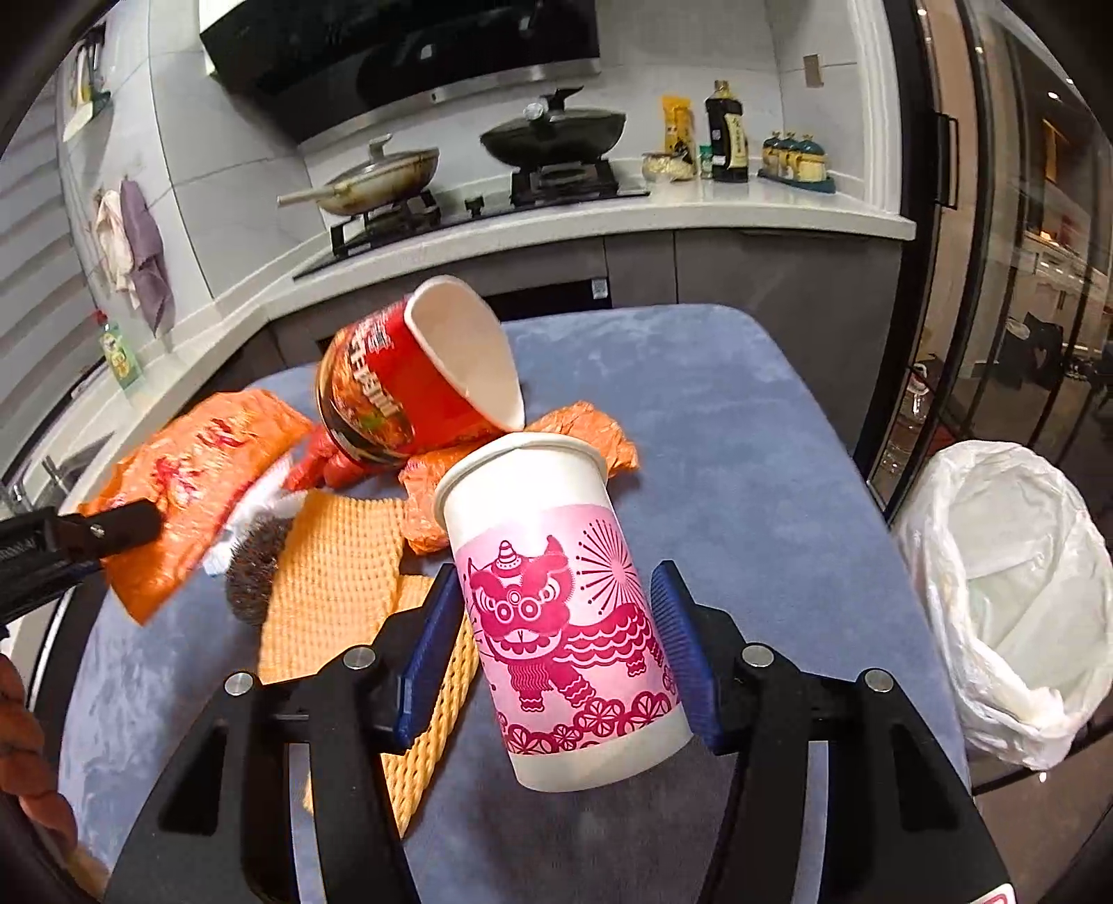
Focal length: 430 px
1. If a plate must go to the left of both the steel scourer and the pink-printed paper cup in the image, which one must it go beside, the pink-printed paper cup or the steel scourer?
The steel scourer.
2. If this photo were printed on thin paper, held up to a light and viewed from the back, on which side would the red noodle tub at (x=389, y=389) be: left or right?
Right.
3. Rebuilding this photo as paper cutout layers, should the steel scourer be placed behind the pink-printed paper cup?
Yes.
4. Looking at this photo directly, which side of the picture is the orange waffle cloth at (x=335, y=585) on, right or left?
Left.
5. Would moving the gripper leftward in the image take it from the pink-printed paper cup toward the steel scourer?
Yes.
